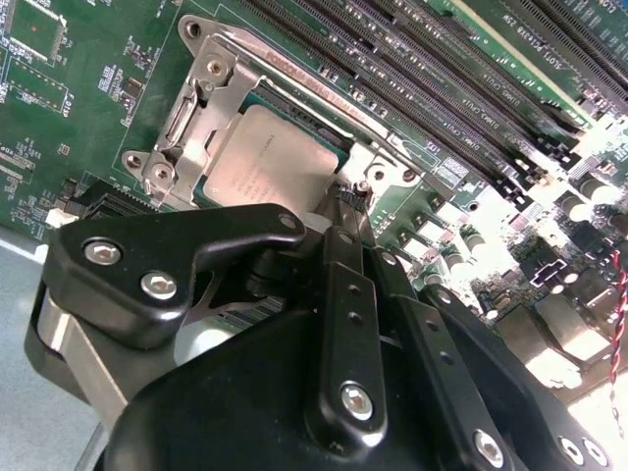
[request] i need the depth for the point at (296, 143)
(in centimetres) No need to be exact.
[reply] Roughly 14 centimeters from the viewpoint.
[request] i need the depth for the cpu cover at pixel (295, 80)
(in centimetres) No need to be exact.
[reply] Roughly 14 centimeters from the viewpoint.
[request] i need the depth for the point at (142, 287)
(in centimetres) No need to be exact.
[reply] Roughly 7 centimeters from the viewpoint.
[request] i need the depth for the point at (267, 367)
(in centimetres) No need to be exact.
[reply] Roughly 7 centimeters from the viewpoint.
